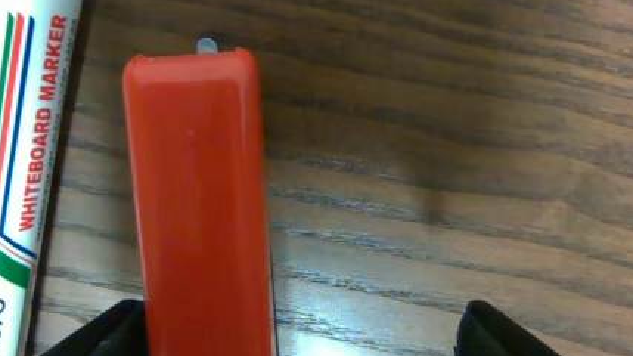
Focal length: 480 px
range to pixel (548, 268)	12.2cm
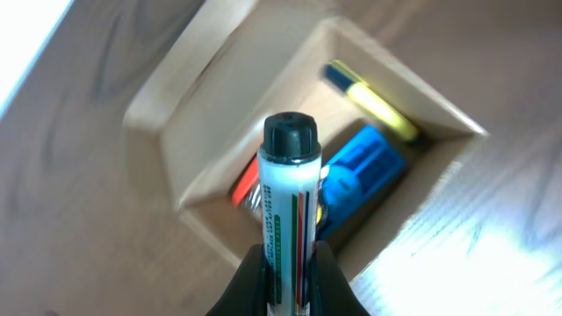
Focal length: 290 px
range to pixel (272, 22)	26.0cm
